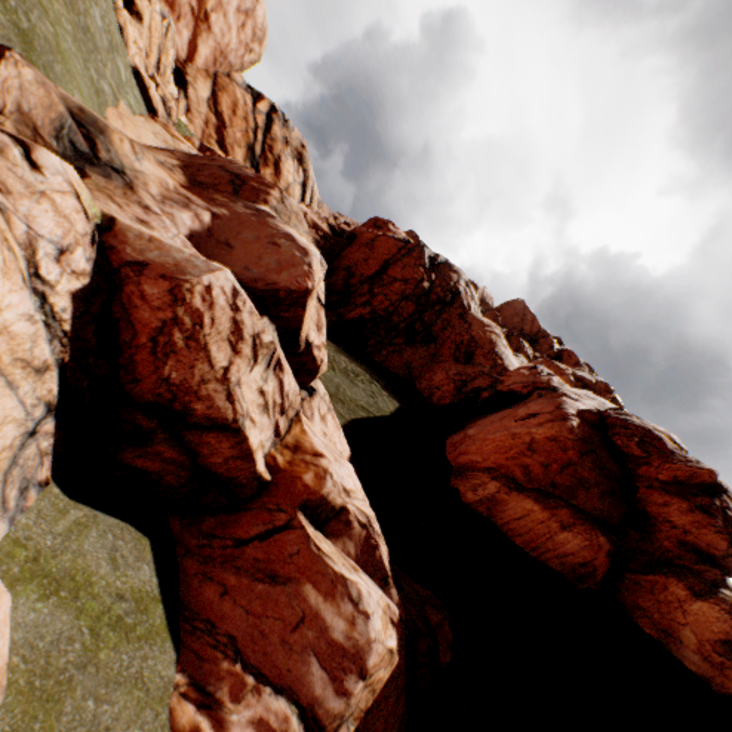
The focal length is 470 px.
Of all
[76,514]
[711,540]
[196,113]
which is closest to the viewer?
[76,514]

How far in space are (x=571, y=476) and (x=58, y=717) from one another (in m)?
19.5

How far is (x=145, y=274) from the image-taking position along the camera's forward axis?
10.2 metres

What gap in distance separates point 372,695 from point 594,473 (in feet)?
48.6

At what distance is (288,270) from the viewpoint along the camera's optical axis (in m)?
13.9

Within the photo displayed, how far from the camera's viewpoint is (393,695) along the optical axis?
10946 mm

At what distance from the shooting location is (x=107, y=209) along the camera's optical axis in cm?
1116

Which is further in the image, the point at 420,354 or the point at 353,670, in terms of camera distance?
the point at 420,354

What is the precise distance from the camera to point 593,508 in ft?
68.1

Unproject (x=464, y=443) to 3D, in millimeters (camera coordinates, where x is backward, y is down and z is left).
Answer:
(-24531, 4135, -5203)

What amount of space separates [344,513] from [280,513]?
1.97 metres

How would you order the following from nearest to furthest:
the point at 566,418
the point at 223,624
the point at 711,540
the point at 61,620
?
the point at 61,620
the point at 223,624
the point at 711,540
the point at 566,418

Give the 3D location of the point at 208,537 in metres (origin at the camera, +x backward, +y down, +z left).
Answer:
(-11.12, 4.10, 3.73)

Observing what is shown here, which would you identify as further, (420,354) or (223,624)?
(420,354)

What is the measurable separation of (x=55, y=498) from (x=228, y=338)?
470 cm

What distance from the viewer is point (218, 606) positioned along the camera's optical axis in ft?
32.6

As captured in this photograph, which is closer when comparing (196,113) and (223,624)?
(223,624)

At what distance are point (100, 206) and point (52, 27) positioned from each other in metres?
9.28

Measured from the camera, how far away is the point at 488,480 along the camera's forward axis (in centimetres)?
2156

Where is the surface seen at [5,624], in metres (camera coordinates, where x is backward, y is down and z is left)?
(-6.65, 3.71, 5.14)

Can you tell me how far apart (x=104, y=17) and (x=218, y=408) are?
72.9ft

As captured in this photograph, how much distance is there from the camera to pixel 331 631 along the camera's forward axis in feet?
34.0

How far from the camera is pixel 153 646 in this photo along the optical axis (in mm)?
8705
